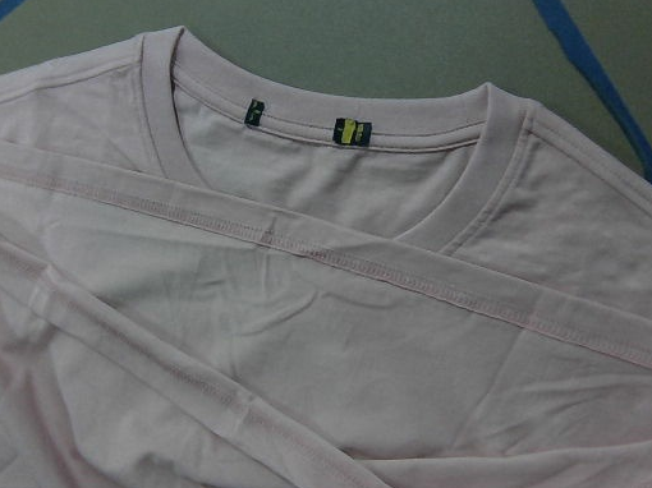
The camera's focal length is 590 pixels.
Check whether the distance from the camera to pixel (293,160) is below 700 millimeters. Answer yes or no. yes
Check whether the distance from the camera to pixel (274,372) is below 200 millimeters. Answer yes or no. no
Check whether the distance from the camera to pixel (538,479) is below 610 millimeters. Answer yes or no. yes
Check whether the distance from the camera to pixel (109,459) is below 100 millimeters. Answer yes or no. no
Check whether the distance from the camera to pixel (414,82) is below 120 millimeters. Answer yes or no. no
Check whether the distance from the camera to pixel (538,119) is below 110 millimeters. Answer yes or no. no
